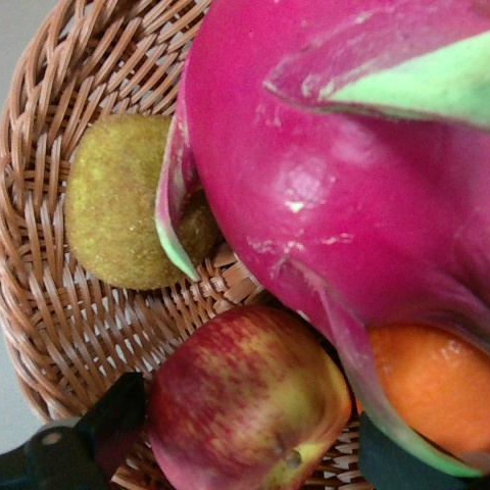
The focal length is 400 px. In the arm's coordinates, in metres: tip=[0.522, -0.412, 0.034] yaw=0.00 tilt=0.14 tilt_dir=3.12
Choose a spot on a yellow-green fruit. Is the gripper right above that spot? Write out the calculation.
Yellow-green fruit: at (113, 240)
Going straight down, the gripper lands at: (261, 398)
Offset right in the image ≈ -0.044 m
Offset up in the image ≈ 0.068 m
Image right, in the arm's axes = (cos(yaw), sin(yaw)) = (cos(0.00), sin(0.00)) = (1.000, 0.000)
Image up, in the arm's axes = (-sin(yaw), cos(yaw)) = (0.000, 1.000)
Move = offset right · image right + offset up · image up = -0.044 · (1.000, 0.000) + 0.068 · (0.000, 1.000) = (-0.044, 0.068) m
Goal = tip + move = (0.522, -0.412) + (-0.044, 0.068) = (0.478, -0.344) m
Distance to move = √((-0.044)² + 0.068²) = 0.081 m
Lined up (within 0.02 m)? 0.081 ≥ 0.02, so no
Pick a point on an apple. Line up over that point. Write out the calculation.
Apple: at (249, 407)
Going straight down, the gripper lands at: (261, 398)
Offset right in the image ≈ 0.006 m (as if seen from straight overhead; perspective puts the point's pixel left of the landing spot)
Offset up in the image ≈ 0.018 m (as if seen from straight overhead; perspective puts the point's pixel below the landing spot)
Image right, in the arm's axes = (cos(yaw), sin(yaw)) = (cos(0.00), sin(0.00)) = (1.000, 0.000)
Image up, in the arm's axes = (-sin(yaw), cos(yaw)) = (0.000, 1.000)
Move = offset right · image right + offset up · image up = 0.006 · (1.000, 0.000) + 0.018 · (0.000, 1.000) = (0.006, 0.018) m
Goal = tip + move = (0.522, -0.412) + (0.006, 0.018) = (0.528, -0.394) m
Distance to move = √(0.006² + 0.018²) = 0.019 m
Already lined up (within 0.02 m)? 0.019 < 0.02, so yes
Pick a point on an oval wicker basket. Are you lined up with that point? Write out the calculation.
Oval wicker basket: at (102, 56)
Going straight down, the gripper lands at: (261, 398)
Offset right in the image ≈ -0.052 m
Offset up in the image ≈ 0.135 m
Image right, in the arm's axes = (cos(yaw), sin(yaw)) = (cos(0.00), sin(0.00)) = (1.000, 0.000)
Image up, in the arm's axes = (-sin(yaw), cos(yaw)) = (0.000, 1.000)
Move = offset right · image right + offset up · image up = -0.052 · (1.000, 0.000) + 0.135 · (0.000, 1.000) = (-0.052, 0.135) m
Goal = tip + move = (0.522, -0.412) + (-0.052, 0.135) = (0.470, -0.277) m
Distance to move = √((-0.052)² + 0.135²) = 0.145 m
Lined up (within 0.02 m)? 0.145 ≥ 0.02, so no
